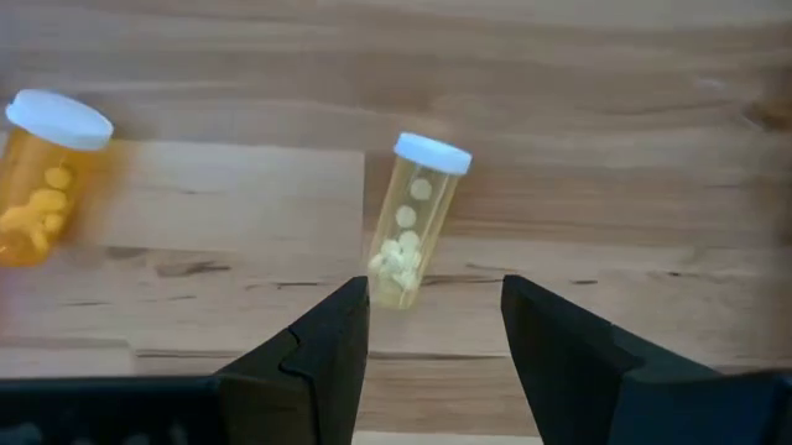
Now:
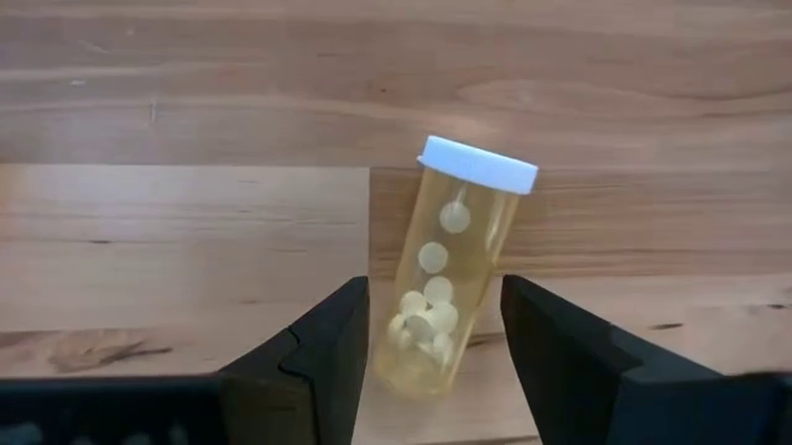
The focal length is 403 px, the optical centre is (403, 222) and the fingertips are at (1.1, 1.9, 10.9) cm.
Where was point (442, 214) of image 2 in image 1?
[412, 187]
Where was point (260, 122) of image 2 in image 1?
[294, 119]
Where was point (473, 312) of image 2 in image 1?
[430, 254]
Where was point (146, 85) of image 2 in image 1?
[224, 93]
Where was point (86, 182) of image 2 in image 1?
[183, 153]
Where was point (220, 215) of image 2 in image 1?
[266, 180]
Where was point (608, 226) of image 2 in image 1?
[534, 202]
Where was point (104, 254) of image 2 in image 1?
[191, 200]
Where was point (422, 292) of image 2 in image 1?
[397, 241]
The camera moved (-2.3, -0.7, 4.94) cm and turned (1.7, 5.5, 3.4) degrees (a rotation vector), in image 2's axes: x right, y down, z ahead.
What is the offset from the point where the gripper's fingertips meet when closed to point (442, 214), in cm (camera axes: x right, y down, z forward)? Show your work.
Same point in image 1: (412, 187)
Lens distortion: small
Without the rotation = (412, 187) rotated by (-1.7, -5.5, -3.4) degrees = (372, 200)
Parallax in x = 372 - 442 = -70 px
Pixels from centre = 372 - 403 = -31 px
Depth = (focal length × move right - pixels from centre × move ahead) / parallax = (403 × (-2.3) - (-31) × 4.94) / (-70) = (-926.9 - (-153.14)) / (-70) = -773.76 / (-70) = 11.1 cm
Right of the camera = (x - centre x) × depth / focal length = (442 - 403) × 11.1 / 403 = 1.1 cm
Down from the camera = (y - centre y) × depth / focal length = (214 - 222) × 11.1 / 403 = -0.2 cm
Offset = (right, down, depth) - fingertips = (1.1, -0.2, 11.1) - (1.1, 1.9, 10.9) = (0.0, -2.1, 0.2) cm
Would the fingertips close on that exact spot? no
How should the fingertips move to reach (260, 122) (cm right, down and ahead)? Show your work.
Same point in image 1: (294, 119)
Lens distortion: small
Without the rotation = (294, 119) rotated by (-1.7, -5.5, -3.4) degrees = (246, 137)
Parallax in y = 137 - 122 = 15 px
Pixels from centre = 137 - 222 = -85 px
Depth = (focal length × move down - pixels from centre × move ahead) / parallax = (403 × (-0.7) - (-85) × 4.94) / 15 = (-282.1 - (-419.9)) / 15 = 137.8 / 15 = 9.2 cm
Right of the camera = (x - centre x) × depth / focal length = (260 - 403) × 9.2 / 403 = -3.3 cm
Down from the camera = (y - centre y) × depth / focal length = (122 - 222) × 9.2 / 403 = -2.3 cm
Offset = (right, down, depth) - fingertips = (-3.3, -2.3, 9.2) - (1.1, 1.9, 10.9) = (-4.4, -4.2, -1.7) cm
Would the fingertips close on that exact spot? no
